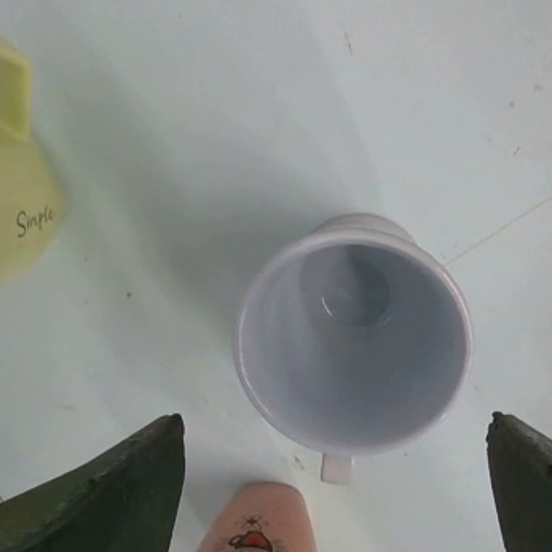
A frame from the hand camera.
how much further does the gripper need to advance to be level with the lavender mug near [354, 340]
Tell me briefly.
Answer:
Something like 0.107 m.
Please report the left/right offset of the lavender mug near [354, 340] from the gripper. Tell me briefly.
Answer:
Roughly 0.010 m to the right.
